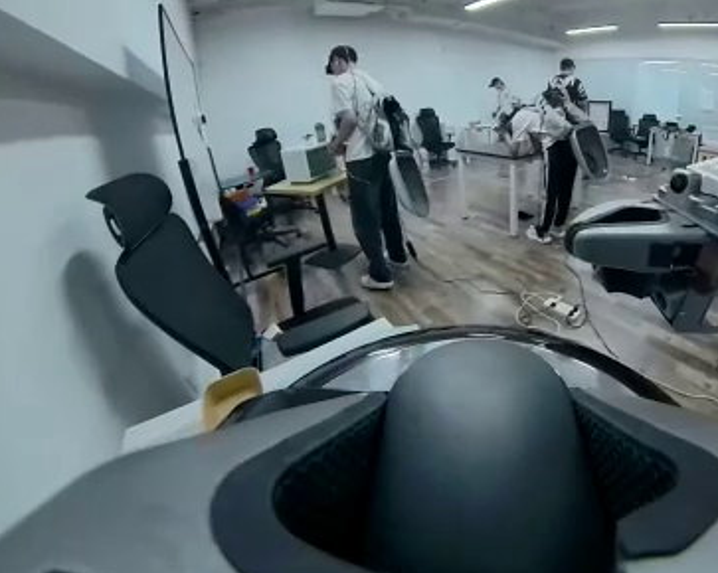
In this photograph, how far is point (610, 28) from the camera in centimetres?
295.8

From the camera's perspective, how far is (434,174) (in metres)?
4.589

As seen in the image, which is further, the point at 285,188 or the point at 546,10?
the point at 546,10

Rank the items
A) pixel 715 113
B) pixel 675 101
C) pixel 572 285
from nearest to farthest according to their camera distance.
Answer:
1. pixel 572 285
2. pixel 715 113
3. pixel 675 101

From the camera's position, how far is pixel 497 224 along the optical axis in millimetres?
2661

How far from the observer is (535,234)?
224.8cm

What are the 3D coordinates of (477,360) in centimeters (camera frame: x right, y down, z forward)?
(4.1, 2.8, 10.2)

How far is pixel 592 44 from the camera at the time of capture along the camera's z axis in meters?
3.447

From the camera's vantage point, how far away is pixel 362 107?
1.718m

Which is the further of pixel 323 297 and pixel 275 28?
pixel 275 28

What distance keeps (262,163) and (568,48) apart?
6.242 metres

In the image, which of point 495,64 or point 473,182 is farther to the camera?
point 495,64

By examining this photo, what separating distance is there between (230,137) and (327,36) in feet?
6.968

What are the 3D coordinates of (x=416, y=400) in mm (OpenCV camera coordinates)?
(18, 40, 103)

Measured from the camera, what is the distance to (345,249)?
285.4cm

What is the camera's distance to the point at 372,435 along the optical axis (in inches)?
4.20

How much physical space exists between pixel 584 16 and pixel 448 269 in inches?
248.75

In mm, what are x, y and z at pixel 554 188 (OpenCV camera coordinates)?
(1478, -761, 1888)

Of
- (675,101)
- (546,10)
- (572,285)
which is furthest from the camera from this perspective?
(546,10)

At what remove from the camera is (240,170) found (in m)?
4.339

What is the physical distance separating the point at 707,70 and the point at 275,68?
22.955 ft

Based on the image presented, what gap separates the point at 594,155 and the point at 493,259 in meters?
1.113

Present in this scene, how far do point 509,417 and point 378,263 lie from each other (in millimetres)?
2117
